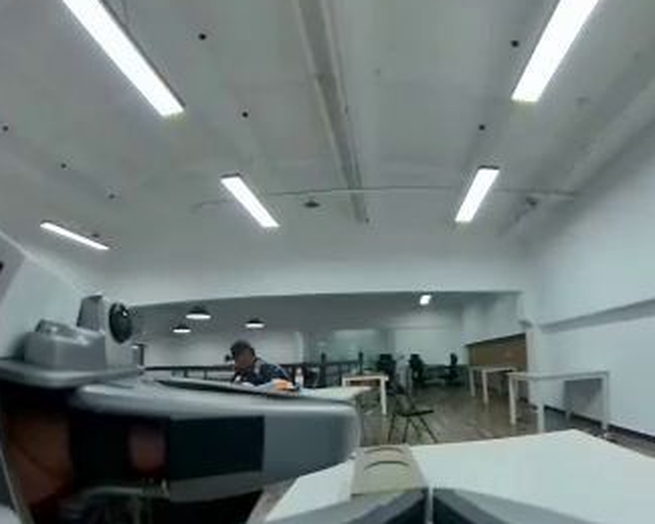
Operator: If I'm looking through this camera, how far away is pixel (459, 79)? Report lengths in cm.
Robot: About 251.1cm from the camera.
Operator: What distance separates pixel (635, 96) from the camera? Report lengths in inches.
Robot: I'd estimate 64.1in.
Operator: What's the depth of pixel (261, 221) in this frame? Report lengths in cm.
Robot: Estimated at 411.3cm.
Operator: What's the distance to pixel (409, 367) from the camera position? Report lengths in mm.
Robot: 5632mm or so.
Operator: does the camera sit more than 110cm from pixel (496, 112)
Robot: yes
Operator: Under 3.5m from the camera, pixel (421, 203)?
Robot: no
